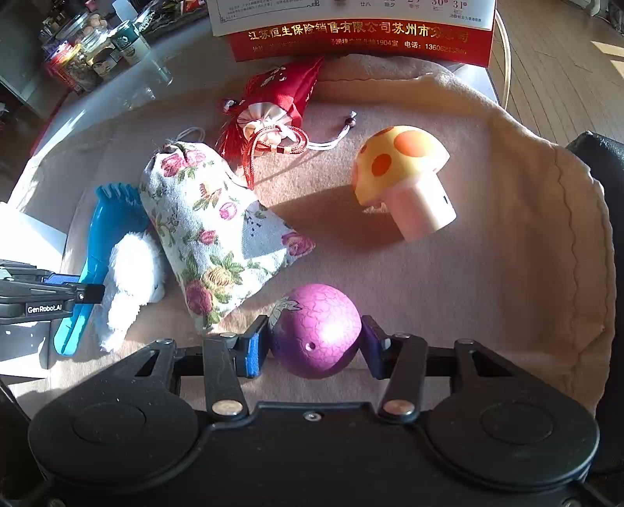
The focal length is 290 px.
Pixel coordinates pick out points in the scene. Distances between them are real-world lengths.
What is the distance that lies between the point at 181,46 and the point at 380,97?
35.4cm

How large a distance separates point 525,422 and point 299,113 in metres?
0.20

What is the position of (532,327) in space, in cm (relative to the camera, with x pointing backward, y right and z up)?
(-13.2, 12.7, -4.1)

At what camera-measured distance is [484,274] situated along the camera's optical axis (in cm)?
15.2

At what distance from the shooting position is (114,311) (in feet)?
0.53

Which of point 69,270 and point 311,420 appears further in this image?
point 69,270

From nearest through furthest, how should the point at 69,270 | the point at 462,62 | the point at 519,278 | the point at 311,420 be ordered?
1. the point at 311,420
2. the point at 519,278
3. the point at 462,62
4. the point at 69,270

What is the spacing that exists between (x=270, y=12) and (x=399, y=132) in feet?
0.45

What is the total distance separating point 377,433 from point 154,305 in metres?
0.20

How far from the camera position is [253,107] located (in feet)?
0.58

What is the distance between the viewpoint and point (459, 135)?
0.596 ft

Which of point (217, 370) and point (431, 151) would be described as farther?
point (431, 151)

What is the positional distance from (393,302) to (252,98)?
168mm

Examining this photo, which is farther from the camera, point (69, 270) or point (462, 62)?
point (69, 270)

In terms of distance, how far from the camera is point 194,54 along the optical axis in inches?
11.98

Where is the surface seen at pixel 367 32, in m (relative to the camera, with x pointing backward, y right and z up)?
(-0.173, 0.040, 0.173)

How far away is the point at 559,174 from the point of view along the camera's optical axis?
0.431 feet

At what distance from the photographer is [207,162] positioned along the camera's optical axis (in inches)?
6.60

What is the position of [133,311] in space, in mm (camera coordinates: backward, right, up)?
(-168, -125, -38)

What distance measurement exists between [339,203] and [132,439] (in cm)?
17.1

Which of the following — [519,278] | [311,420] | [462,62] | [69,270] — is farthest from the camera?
[69,270]

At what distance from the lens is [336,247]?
0.18 metres

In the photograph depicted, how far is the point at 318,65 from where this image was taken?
187 millimetres
